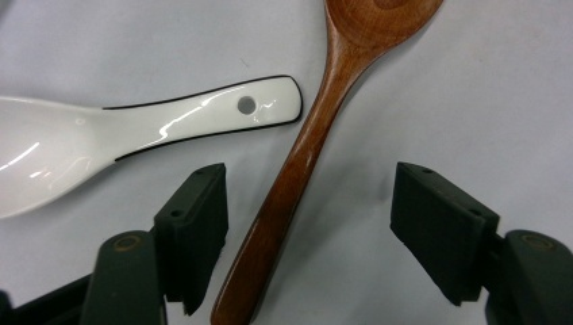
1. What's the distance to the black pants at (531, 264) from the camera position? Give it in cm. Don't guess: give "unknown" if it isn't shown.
unknown
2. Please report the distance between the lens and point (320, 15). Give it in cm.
Point (320, 15) sits 10.4 cm from the camera.
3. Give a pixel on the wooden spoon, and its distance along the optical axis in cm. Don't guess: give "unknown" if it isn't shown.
(297, 163), 10.4 cm
